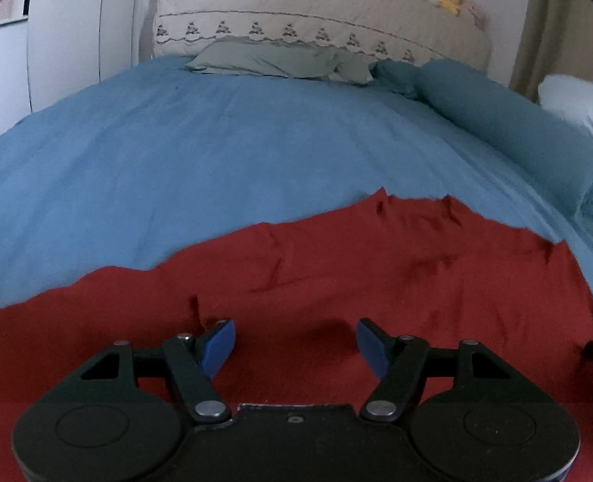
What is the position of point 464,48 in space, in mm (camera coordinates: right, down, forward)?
(939, -1113, 1151)

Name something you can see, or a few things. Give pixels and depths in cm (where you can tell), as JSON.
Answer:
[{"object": "rolled blue duvet", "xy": [513, 121], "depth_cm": 54.0}, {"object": "grey-green pillow", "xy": [280, 61], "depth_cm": 87.2}, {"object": "white pillow", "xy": [578, 102]}, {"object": "dark red garment", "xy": [377, 269], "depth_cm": 18.8}, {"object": "cream headboard", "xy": [318, 25], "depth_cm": 110.2}, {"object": "blue bed sheet", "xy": [221, 144], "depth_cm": 31.9}]

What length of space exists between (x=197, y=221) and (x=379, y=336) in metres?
0.15

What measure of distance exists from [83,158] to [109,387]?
1.038 ft

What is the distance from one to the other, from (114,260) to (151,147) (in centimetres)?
19.0

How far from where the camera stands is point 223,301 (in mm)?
151

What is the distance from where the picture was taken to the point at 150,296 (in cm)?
14.7

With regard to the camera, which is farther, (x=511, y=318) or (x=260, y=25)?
(x=260, y=25)

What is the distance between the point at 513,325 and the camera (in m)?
0.16

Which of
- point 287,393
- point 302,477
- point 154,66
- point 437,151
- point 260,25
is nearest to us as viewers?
point 302,477

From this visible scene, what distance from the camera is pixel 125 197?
215mm

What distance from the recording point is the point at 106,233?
0.18 meters

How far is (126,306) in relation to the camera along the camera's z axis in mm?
139

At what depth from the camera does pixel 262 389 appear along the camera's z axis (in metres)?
0.12

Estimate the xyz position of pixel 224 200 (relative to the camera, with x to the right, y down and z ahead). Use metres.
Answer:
(-0.059, -0.034, 0.230)

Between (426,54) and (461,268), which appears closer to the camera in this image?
(461,268)

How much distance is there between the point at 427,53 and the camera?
3.891ft

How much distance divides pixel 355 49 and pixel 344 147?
46.43 inches
